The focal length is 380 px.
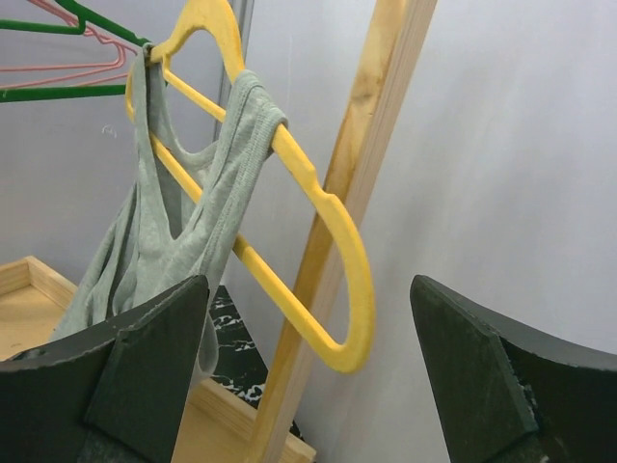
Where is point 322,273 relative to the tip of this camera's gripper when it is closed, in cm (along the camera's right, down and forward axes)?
(0.8, 0.3, 7.8)

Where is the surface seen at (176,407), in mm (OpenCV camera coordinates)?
(-42, 53, 116)

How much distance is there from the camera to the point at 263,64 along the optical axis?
572mm

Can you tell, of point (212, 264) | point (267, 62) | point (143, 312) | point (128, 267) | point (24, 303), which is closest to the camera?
point (143, 312)

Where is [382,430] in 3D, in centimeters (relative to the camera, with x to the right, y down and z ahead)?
(7.0, 19.6, 37.8)

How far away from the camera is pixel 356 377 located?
0.413 m

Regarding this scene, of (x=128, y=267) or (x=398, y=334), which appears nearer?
(x=398, y=334)

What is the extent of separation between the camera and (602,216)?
0.210m

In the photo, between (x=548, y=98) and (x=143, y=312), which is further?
(x=548, y=98)

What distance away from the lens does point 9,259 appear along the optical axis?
64.3cm

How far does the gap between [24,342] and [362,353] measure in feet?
1.942

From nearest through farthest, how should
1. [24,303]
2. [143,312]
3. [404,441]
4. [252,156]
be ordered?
[143,312], [252,156], [404,441], [24,303]

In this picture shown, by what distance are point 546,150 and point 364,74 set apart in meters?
0.132

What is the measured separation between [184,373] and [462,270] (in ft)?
0.751

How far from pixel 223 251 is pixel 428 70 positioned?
0.226 m

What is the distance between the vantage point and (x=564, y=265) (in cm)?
22.8

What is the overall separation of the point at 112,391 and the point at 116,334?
0.043 ft

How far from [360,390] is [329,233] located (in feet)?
0.847

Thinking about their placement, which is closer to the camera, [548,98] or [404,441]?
[548,98]

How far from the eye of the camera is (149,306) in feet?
0.358

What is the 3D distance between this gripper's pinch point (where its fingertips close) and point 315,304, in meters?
0.091

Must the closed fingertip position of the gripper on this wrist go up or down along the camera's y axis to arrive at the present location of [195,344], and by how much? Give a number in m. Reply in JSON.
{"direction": "down", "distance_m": 0.020}

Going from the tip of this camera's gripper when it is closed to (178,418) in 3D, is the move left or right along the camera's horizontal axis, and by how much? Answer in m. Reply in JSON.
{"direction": "left", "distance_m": 0.040}

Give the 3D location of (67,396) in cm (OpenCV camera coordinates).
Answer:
(-4.3, 2.8, 6.5)

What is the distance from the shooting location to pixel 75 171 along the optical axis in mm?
628

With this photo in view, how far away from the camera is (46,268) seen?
62.1 centimetres

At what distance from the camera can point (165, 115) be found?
332mm
